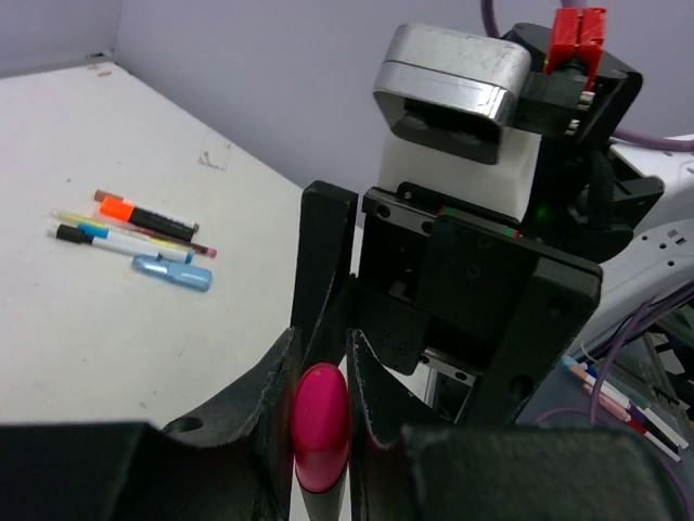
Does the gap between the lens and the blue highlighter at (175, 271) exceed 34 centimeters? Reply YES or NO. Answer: YES.
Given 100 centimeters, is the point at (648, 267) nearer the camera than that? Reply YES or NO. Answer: YES.
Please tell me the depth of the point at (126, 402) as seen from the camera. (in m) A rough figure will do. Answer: Depth: 0.36 meters.
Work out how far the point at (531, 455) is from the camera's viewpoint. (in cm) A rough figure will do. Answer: The depth is 3 centimeters.
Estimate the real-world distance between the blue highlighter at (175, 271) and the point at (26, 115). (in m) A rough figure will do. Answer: approx 0.31 meters
